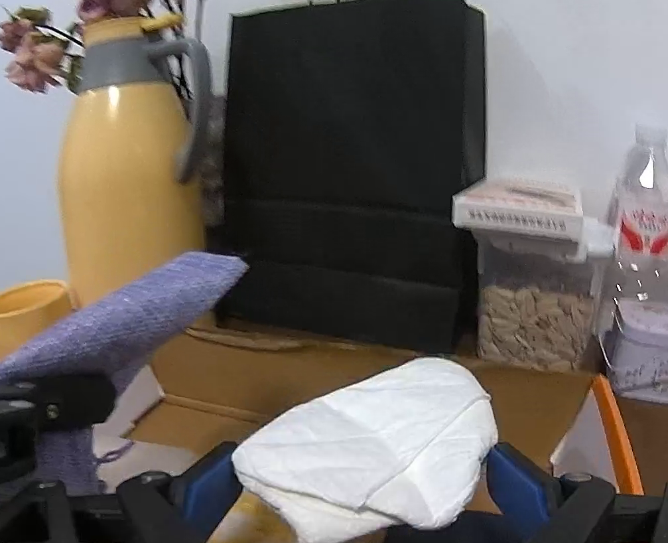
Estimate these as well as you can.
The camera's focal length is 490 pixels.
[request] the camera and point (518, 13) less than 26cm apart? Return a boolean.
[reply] false
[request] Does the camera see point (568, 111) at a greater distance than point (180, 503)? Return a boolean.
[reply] true
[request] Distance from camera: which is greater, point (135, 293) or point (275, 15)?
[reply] point (275, 15)
